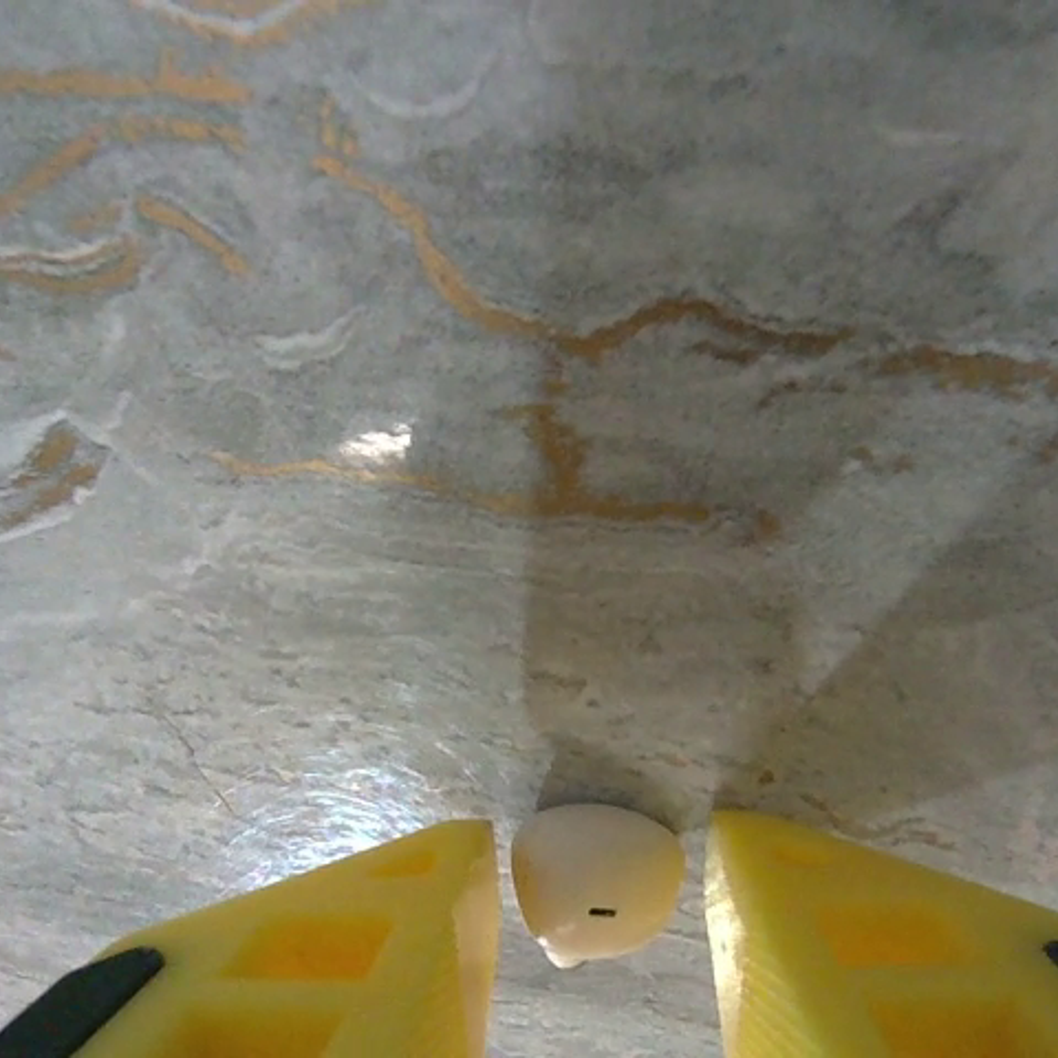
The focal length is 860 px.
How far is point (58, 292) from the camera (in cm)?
6.7
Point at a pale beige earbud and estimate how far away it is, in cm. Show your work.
Position in the image: (598, 869)
Edges: (519, 897), (684, 860)
Size in pixels = √((684 − 519)² + (897 − 860)²) = 169 px
True size ≈ 1.8 cm
Distance from the camera = focal length × true size ÷ size in pixels = 860 × 1.8 ÷ 169 = 9.2 cm
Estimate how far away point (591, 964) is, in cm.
11.5
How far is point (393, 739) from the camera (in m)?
0.093
